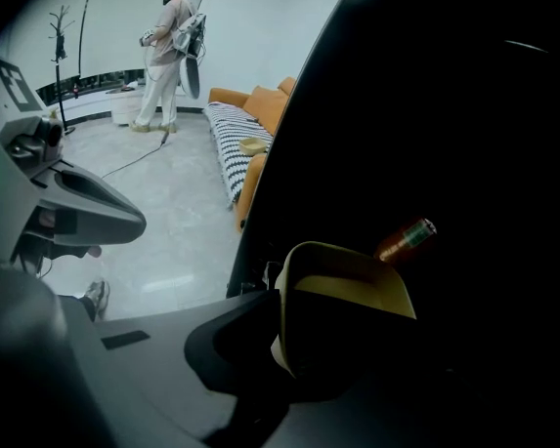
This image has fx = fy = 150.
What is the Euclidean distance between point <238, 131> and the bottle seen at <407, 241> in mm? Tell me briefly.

The straight-line distance between point <238, 131> and the bottle seen at <407, 241> is 1033 mm.

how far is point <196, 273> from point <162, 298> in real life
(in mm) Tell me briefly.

A straight line from point <162, 298> to point <196, 273> would be 187 mm long.

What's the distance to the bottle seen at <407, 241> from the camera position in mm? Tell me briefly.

From where the picture was taken, the bottle seen at <407, 241> is about 166 mm away.

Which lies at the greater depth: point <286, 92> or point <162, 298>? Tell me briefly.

Given point <286, 92> and point <162, 298>, the farther one from the lens is point <286, 92>.

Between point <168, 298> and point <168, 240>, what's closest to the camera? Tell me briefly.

Measured from the camera, the closer of point <168, 298> and point <168, 240> is point <168, 298>.

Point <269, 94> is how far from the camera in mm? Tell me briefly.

Along the camera's viewing axis, point <269, 94> is 1008 mm out.

